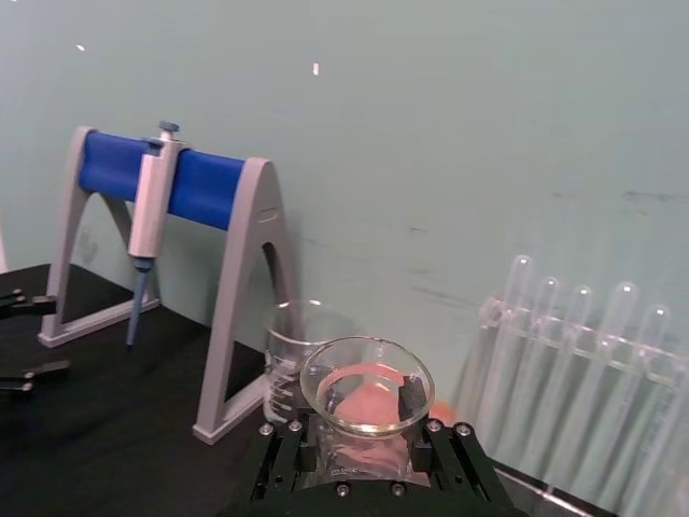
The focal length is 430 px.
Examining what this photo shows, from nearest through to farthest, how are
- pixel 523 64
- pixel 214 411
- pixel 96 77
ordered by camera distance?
pixel 523 64 → pixel 214 411 → pixel 96 77

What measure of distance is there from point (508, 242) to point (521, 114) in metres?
0.11

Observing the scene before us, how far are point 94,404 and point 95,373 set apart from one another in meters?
0.06

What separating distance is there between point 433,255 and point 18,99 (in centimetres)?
81.2

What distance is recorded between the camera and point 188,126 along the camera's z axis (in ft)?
1.81

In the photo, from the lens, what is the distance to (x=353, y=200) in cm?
45.1

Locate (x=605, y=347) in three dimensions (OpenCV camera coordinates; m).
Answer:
(0.211, 0.071, 0.337)

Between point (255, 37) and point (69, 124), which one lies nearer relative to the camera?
point (255, 37)

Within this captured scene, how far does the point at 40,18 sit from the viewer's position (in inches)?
26.21

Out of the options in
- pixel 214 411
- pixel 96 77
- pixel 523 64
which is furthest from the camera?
pixel 96 77

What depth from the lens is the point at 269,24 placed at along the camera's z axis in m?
0.45

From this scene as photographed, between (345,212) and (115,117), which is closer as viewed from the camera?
(345,212)

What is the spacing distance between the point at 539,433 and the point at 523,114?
294 mm

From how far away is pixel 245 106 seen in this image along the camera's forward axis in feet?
1.63

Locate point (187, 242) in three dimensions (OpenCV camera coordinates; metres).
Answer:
(-0.222, -0.023, 0.611)

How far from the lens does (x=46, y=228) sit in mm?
832

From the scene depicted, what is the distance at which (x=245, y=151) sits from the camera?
0.51 m

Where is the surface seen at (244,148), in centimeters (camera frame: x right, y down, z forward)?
(-11.7, -13.4, 51.2)

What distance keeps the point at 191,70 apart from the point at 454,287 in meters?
0.41

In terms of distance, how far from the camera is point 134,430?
42.6 cm

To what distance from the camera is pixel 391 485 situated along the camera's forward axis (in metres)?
0.10

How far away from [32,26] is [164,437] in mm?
693
